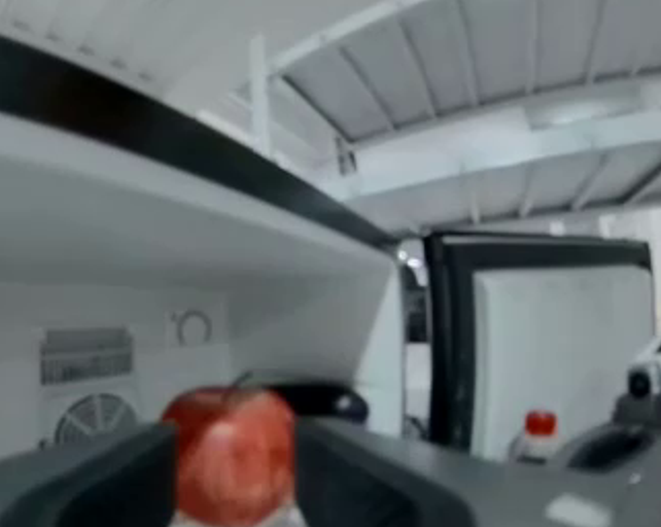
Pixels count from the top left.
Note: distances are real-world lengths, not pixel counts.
The distance of point (198, 507) from point (256, 108) is about 885 mm.
Point (5, 66) appears at a camera distance of 35 mm.
Depth-wise, of point (213, 252) and point (153, 21), the nearer is point (213, 252).
Depth comparison of point (262, 188) and point (256, 108): the farther is point (256, 108).
Of the pair point (198, 507) and point (89, 388), the one farther out is point (89, 388).
The Euclidean distance from point (213, 252) to point (89, 388) measures 183 mm.
